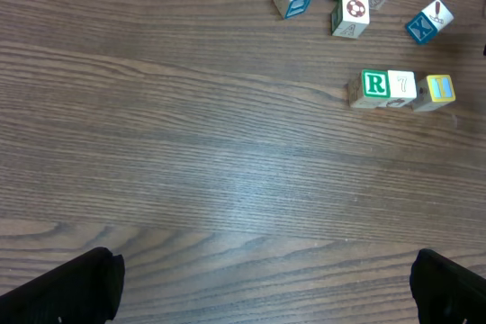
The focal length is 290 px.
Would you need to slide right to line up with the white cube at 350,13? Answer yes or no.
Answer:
Yes.
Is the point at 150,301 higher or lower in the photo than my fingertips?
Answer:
Lower.
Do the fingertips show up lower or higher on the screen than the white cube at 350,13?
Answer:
Lower.
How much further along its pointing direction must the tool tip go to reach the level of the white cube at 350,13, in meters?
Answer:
About 0.273 meters.
